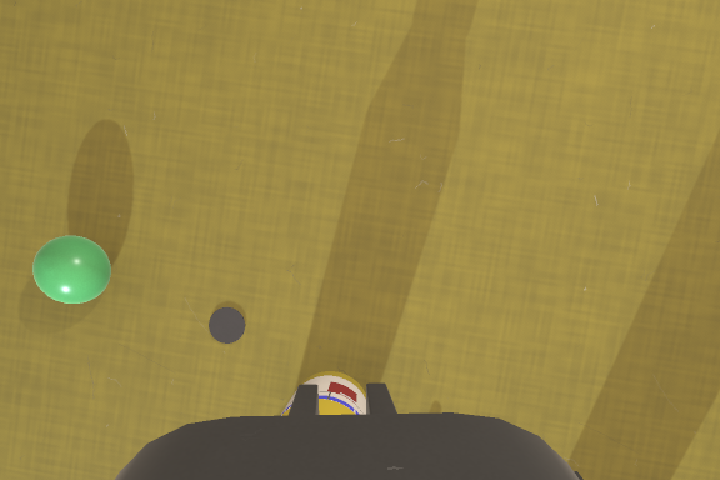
> How far laterally do the gripper fingers have to travel to be aligned with the ball at (x=71, y=269), in mm?
Laterally, the ball at (x=71, y=269) lies away from the gripper tips by 158 mm to the left.
> quick check: the coin at (x=226, y=325) left or right of the tool tip
The side of the gripper that the coin at (x=226, y=325) is on is the left.
> Exercise: find the lateral displacement from the fingertips to the spot at (x=236, y=93). (in mm)
Seen from the wrist camera, the spot at (x=236, y=93) is offset from the fingertips by 67 mm to the left.
> I need to line up with the spot at (x=635, y=174). How far sideways, in mm?
The left/right displacement of the spot at (x=635, y=174) relative to the tool tip is 185 mm to the right.
> Please say if the spot at (x=369, y=70) is on the left or right of the tool.
Horizontally, the spot at (x=369, y=70) is offset from the gripper to the right.
> how much further forward from the jaw tips to the coin at (x=226, y=325)
(in mm)
Along where the gripper points, the separation between its tips and the coin at (x=226, y=325) is 172 mm.
> Would the spot at (x=369, y=70) remain out ahead of the end effector after it moves 100 mm forward?
yes
